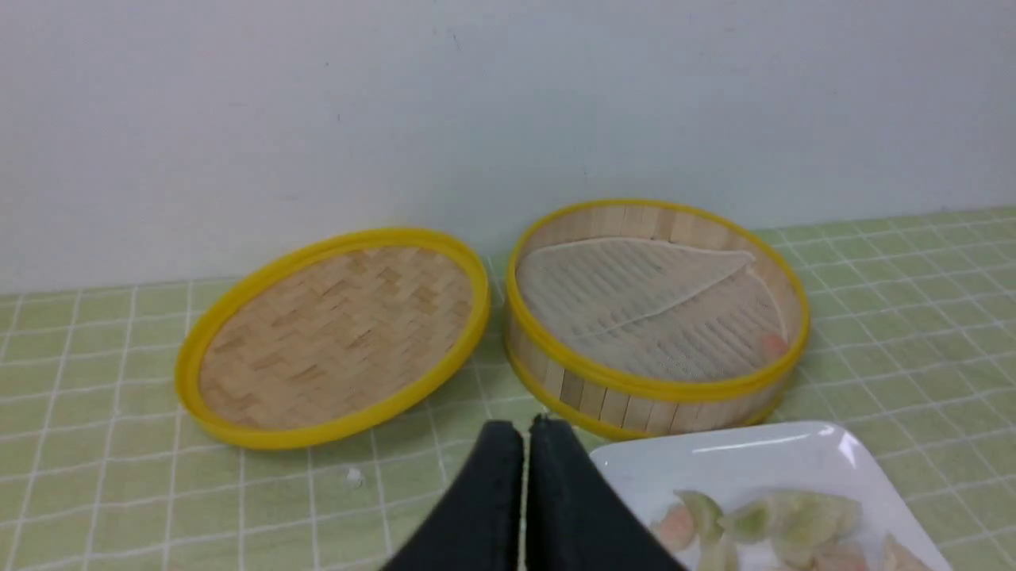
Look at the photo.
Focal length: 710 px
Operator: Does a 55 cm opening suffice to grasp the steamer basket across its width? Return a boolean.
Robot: true
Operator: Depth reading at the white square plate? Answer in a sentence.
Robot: The white square plate has a depth from the camera of 54.8 cm.
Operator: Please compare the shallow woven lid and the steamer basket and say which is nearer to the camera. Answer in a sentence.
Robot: Between the steamer basket and the shallow woven lid, the nearer to the camera turns out to be the steamer basket.
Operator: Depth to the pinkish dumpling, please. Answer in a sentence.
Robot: The photo places the pinkish dumpling at a depth of 50.1 cm.
